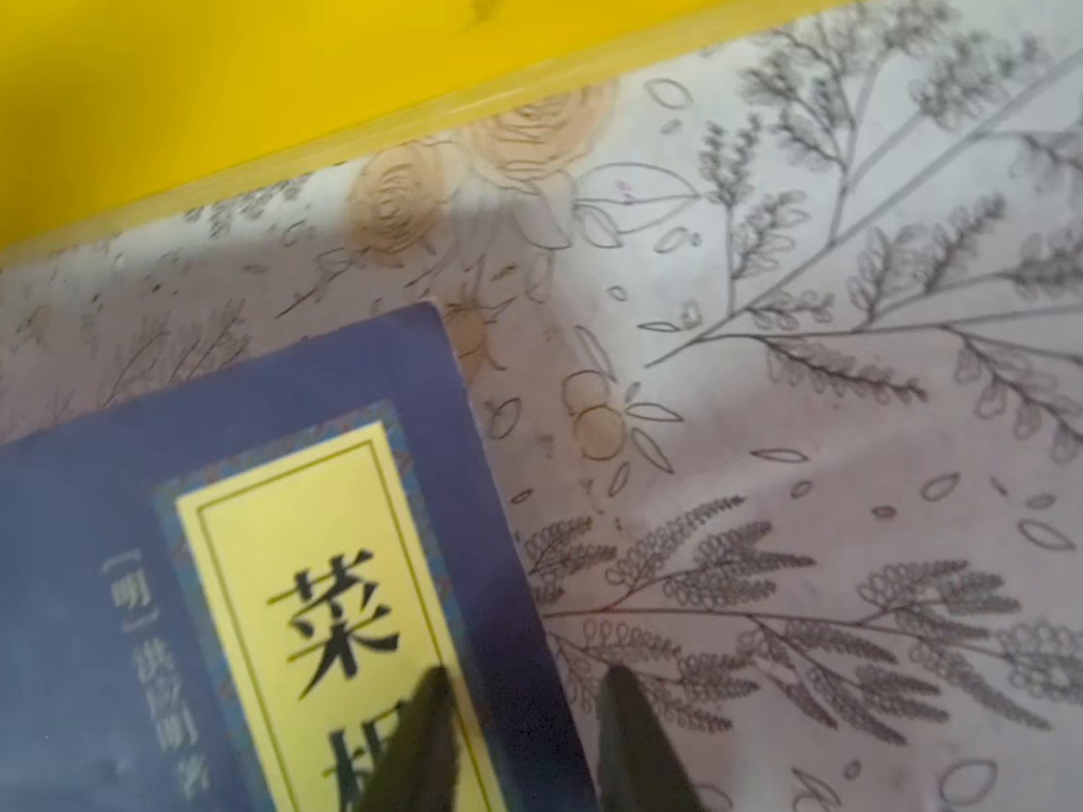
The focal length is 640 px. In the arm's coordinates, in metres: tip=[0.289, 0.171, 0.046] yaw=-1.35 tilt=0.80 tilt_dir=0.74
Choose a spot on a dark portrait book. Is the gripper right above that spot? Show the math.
Dark portrait book: pixel (51, 678)
Spot straight below the gripper: (520, 709)
Gap right in the picture ≈ -0.053 m
Gap up in the picture ≈ 0.007 m
Picture right, in the arm's axes = (cos(yaw), sin(yaw)) = (cos(-1.35), sin(-1.35)) = (0.219, -0.976)
Picture up, in the arm's axes = (-sin(yaw), cos(yaw)) = (0.976, 0.219)
Move = gap right * picture right + gap up * picture up = -0.053 * (0.219, -0.976) + 0.007 * (0.976, 0.219) = (-0.005, 0.053) m
New position = tip + move = (0.289, 0.171) + (-0.005, 0.053) = (0.284, 0.224) m
Distance to move = sqrt((-0.005)^2 + 0.053^2) = 0.053 m
Lined up (within 0.02 m)? 0.053 >= 0.02, so no
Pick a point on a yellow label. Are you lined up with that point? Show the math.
Yellow label: pixel (304, 543)
Spot straight below the gripper: (520, 709)
Gap right in the picture ≈ -0.022 m
Gap up in the picture ≈ 0.023 m
Picture right, in the arm's axes = (cos(yaw), sin(yaw)) = (cos(-1.35), sin(-1.35)) = (0.219, -0.976)
Picture up, in the arm's axes = (-sin(yaw), cos(yaw)) = (0.976, 0.219)
Move = gap right * picture right + gap up * picture up = -0.022 * (0.219, -0.976) + 0.023 * (0.976, 0.219) = (0.018, 0.027) m
New position = tip + move = (0.289, 0.171) + (0.018, 0.027) = (0.307, 0.198) m
Distance to move = sqrt(0.018^2 + 0.027^2) = 0.032 m
Lined up (within 0.02 m)? 0.032 >= 0.02, so no
